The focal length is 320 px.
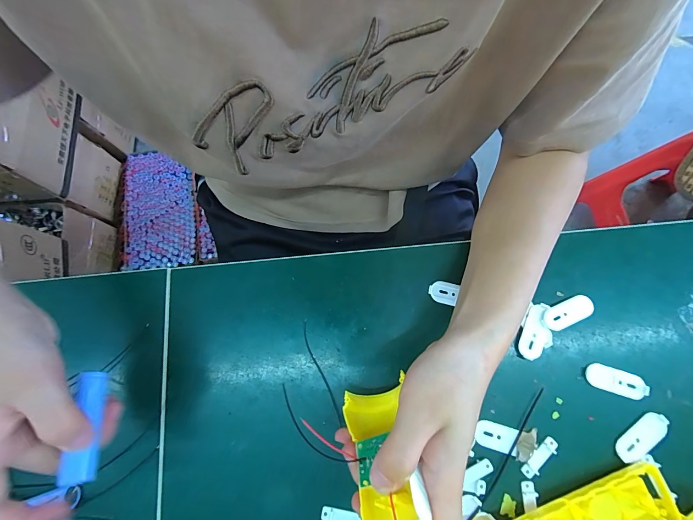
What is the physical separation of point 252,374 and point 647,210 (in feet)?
4.670

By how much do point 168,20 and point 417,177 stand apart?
264 mm

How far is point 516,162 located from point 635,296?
164mm

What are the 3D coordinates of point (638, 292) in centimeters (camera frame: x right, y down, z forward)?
(26.8, 3.0, 29.8)

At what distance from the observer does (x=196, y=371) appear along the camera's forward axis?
0.942ft

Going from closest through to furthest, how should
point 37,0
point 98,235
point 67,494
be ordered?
point 37,0 < point 67,494 < point 98,235

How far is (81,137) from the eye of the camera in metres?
0.967

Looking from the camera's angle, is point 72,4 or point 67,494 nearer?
point 72,4

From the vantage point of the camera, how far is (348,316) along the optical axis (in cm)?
30.1

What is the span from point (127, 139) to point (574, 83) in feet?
4.271

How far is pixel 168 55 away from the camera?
192 millimetres

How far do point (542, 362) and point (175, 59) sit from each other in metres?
0.358

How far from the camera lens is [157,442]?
270 millimetres

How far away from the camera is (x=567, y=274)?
30.9cm

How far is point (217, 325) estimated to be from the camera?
300 millimetres

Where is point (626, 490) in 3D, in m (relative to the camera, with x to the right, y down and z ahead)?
(0.218, 0.179, 0.253)

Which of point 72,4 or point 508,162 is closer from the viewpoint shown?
point 72,4

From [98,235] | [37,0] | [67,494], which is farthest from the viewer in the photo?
[98,235]

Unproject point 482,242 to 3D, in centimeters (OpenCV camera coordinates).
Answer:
(11.3, -1.4, 27.0)

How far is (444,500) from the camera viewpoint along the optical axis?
0.173 m

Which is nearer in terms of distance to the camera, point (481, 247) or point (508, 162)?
point (481, 247)

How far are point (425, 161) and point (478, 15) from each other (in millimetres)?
160

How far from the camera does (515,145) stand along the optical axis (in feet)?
1.002
